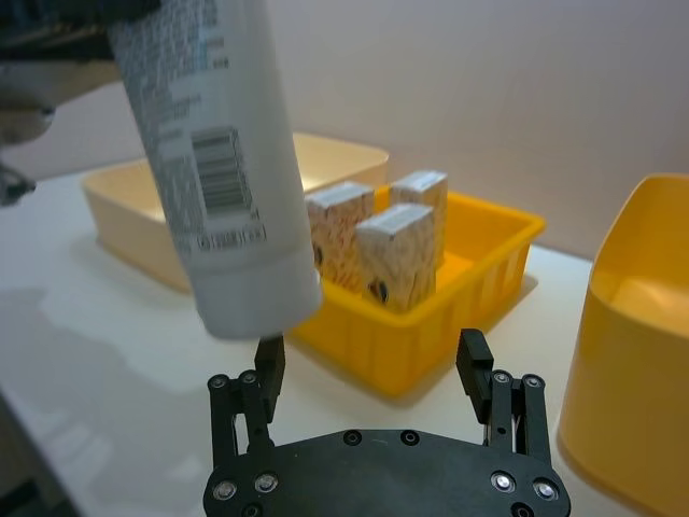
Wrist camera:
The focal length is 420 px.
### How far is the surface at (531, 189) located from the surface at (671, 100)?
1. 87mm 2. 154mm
2.

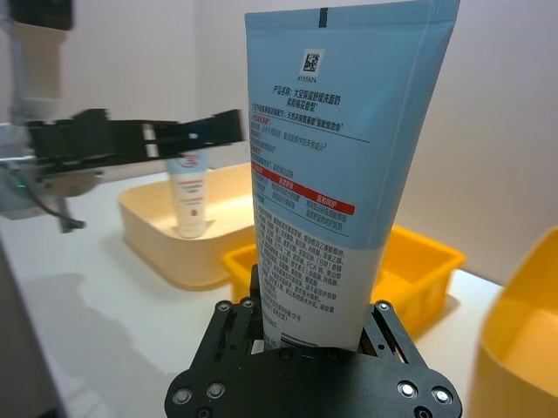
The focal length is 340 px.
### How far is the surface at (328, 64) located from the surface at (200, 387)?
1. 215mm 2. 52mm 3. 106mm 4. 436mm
3.

